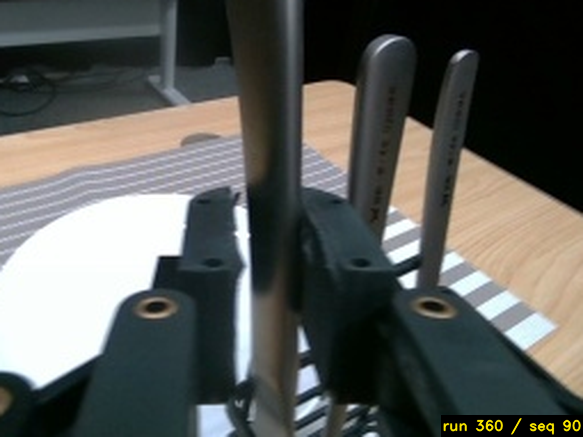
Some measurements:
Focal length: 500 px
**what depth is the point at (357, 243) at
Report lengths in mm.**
84

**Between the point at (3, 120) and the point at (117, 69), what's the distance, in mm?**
617

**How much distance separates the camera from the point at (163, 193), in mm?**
390

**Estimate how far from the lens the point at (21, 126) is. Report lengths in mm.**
1556

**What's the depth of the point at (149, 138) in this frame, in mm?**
454

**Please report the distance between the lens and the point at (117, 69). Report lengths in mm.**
2049

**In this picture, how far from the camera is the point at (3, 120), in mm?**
1568

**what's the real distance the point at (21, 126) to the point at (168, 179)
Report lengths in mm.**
1432

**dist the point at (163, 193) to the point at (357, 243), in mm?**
327

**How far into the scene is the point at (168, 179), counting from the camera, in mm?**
407

